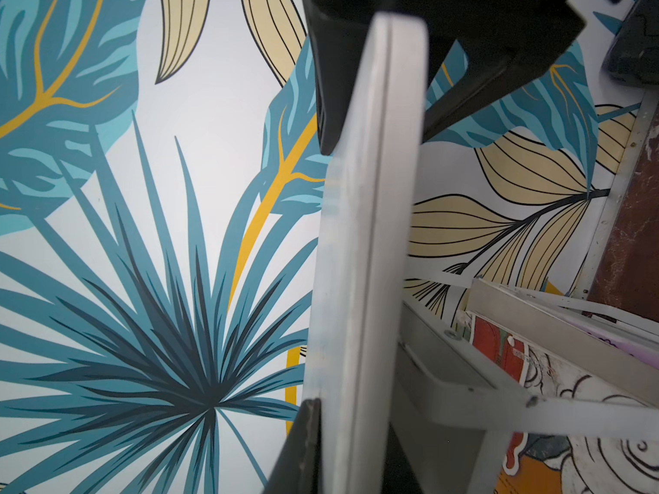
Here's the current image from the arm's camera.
From this vantage point, how far off is point (305, 200)? [inches]
13.7 inches.
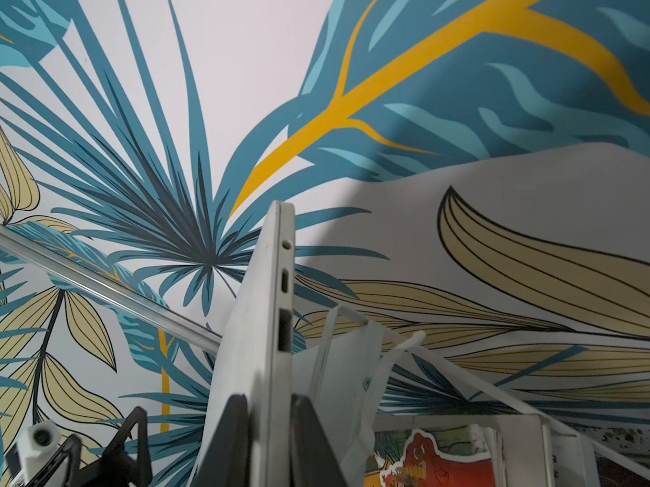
From this vantage point, how far off is point (262, 154)? [inches]
9.7 inches.
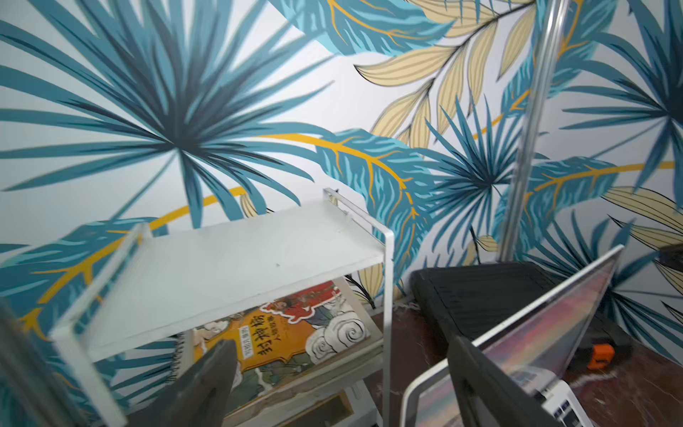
From this vantage point, how far off is point (432, 222)? [inches]
27.7 inches.
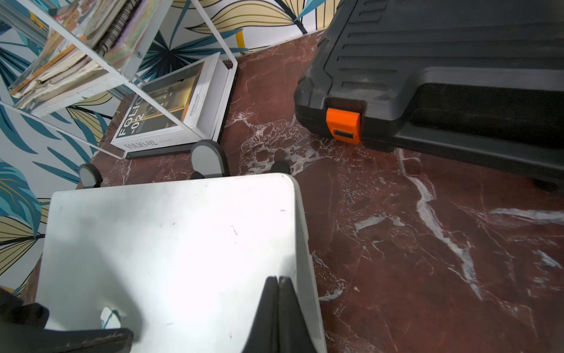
From this vantage point, how far off is point (354, 272)? [inches]
8.5 inches.
